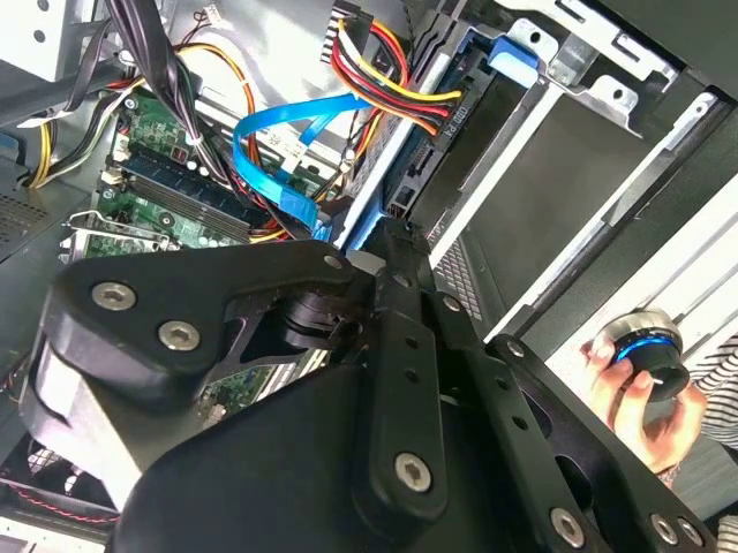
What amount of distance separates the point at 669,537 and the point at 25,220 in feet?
1.163

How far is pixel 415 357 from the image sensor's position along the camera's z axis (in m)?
0.087

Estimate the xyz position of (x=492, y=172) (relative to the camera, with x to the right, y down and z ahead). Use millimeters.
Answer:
(48, -39, 175)

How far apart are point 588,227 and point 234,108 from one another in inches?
9.38

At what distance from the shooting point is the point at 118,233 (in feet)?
1.077

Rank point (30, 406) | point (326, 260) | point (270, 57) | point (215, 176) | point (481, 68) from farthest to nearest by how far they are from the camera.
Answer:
point (270, 57) > point (215, 176) > point (481, 68) > point (326, 260) > point (30, 406)

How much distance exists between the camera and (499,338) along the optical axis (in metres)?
0.121

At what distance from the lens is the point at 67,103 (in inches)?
8.79

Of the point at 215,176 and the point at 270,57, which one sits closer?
the point at 215,176

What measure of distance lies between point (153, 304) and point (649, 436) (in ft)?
1.508

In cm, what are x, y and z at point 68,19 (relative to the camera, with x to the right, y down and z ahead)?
(-9.7, -8.3, 14.7)

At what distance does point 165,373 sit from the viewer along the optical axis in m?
0.064

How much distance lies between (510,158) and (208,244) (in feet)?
0.805

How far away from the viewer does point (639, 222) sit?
0.536ft

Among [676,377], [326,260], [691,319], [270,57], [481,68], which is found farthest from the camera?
[691,319]

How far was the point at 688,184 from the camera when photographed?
0.155 meters

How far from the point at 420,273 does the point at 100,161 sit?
0.292 meters

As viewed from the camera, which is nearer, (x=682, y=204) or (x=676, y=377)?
(x=682, y=204)

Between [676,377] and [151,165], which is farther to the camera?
[676,377]

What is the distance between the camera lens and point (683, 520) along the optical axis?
0.084 m

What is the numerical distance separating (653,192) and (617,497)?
0.376 ft

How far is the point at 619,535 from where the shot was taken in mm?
81

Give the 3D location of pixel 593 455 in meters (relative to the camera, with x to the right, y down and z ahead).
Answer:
(0.048, 0.038, 0.096)
